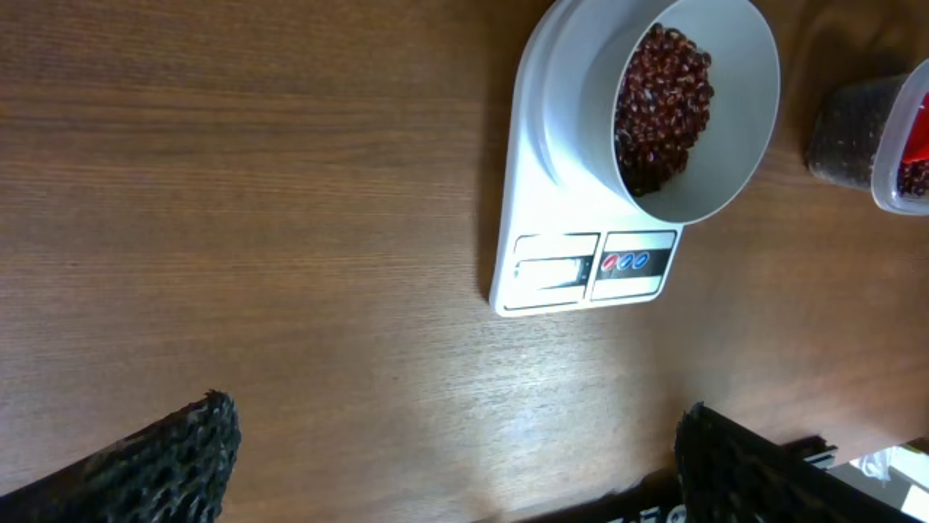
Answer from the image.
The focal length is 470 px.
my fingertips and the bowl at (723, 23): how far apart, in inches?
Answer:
10.7in
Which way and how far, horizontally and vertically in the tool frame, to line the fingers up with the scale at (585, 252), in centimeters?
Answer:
Right by 8.5cm and down by 6.7cm
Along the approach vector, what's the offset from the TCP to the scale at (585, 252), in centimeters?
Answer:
22.9cm
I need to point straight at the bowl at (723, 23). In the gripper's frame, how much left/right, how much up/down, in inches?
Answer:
Right by 5.6in and up by 3.0in
